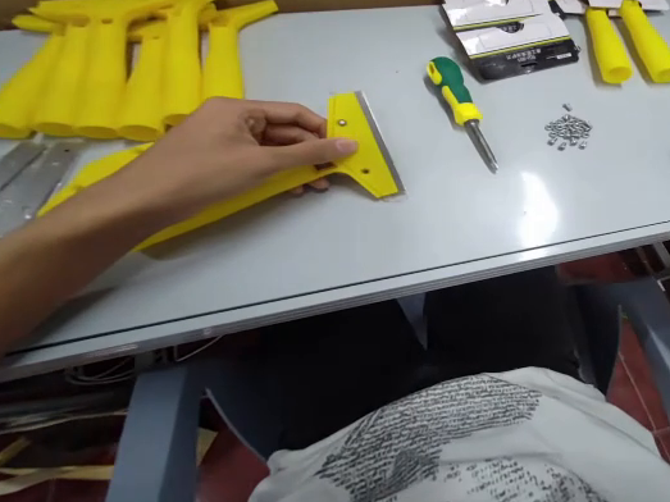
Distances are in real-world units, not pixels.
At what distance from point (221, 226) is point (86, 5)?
292mm

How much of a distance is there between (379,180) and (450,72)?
0.486ft

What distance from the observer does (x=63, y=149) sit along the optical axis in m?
0.404

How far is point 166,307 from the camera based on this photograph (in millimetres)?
338

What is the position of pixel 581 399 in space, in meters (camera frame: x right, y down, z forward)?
(0.252, 0.213, 0.421)

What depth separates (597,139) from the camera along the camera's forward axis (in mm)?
283

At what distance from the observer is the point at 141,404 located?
20.55 inches

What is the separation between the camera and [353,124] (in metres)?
0.289

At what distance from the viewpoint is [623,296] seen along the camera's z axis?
436 mm

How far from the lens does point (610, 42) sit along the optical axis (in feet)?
0.963

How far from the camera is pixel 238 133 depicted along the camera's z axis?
27.3 centimetres

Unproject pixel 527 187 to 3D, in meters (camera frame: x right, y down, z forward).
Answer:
(0.142, -0.062, 0.289)

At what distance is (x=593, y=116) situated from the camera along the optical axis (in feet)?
0.960

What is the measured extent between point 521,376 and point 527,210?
0.877ft

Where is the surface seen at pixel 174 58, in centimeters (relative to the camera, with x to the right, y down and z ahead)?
(-12.9, -21.2, 37.9)
